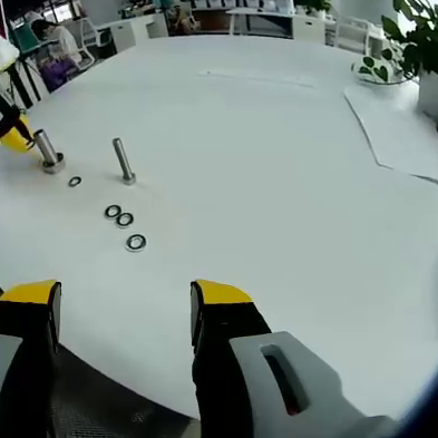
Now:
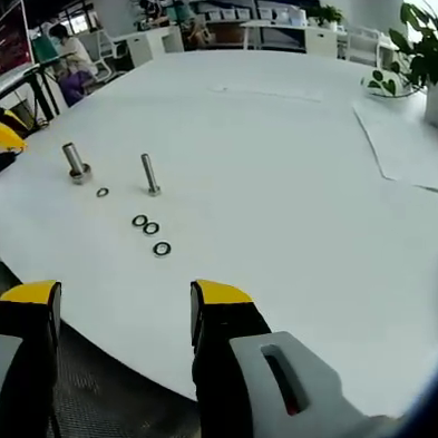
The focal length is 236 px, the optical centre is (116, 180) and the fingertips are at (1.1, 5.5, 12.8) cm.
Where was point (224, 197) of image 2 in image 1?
[205, 185]
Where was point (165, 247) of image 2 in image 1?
[140, 240]
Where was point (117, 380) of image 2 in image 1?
[92, 386]
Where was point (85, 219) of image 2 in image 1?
[57, 210]
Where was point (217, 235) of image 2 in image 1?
[198, 227]
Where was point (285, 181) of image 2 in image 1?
[274, 167]
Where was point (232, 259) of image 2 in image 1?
[215, 253]
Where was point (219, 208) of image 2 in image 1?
[199, 197]
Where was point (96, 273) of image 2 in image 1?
[67, 269]
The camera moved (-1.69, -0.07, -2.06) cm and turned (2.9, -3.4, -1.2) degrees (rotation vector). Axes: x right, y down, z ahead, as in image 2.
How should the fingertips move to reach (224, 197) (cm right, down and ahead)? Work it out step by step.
Same point in image 1: (205, 185)
Lens distortion: small
Without the rotation = (205, 185) rotated by (-2.9, 3.4, 1.2) degrees = (221, 199)
Disparity in x = 221 - 224 = -3 px, too small to triangulate
Estimated depth ≈ 26.5 cm
Right of the camera ≈ 13.1 cm
Down from the camera ≈ 2.1 cm
Offset = (right, down, depth) - fingertips = (13.1, 2.1, 26.5) - (1.1, 5.5, 12.8) = (12.0, -3.4, 13.7) cm
Between the fingers? no
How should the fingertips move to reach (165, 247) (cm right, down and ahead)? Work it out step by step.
Same point in image 1: (140, 240)
Lens distortion: too large to triangulate
Estimated depth ≈ 23.8 cm
Right of the camera ≈ 5.2 cm
Down from the camera ≈ 7.1 cm
Offset = (right, down, depth) - fingertips = (5.2, 7.1, 23.8) - (1.1, 5.5, 12.8) = (4.1, 1.6, 11.0) cm
Between the fingers? no
